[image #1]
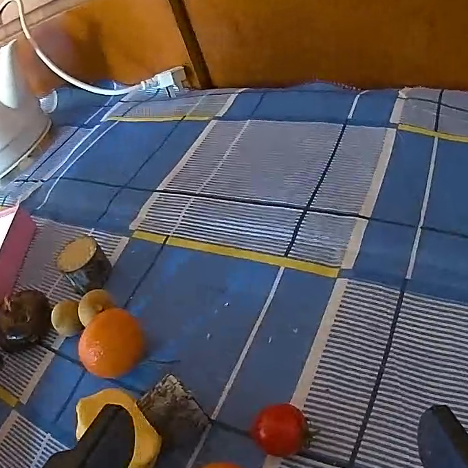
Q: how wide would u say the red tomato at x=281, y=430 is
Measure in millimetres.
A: 27
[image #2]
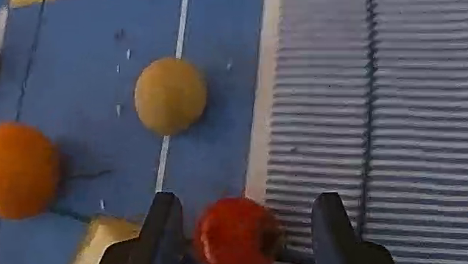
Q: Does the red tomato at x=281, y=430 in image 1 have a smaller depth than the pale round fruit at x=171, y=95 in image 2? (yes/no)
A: no
